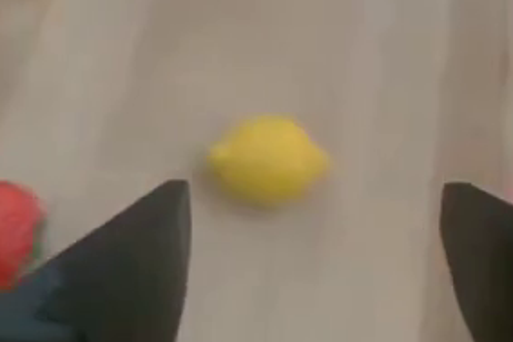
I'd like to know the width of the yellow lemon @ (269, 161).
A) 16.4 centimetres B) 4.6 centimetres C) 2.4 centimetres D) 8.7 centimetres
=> B)
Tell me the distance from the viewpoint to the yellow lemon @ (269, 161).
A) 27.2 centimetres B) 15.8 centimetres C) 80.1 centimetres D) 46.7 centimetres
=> A)
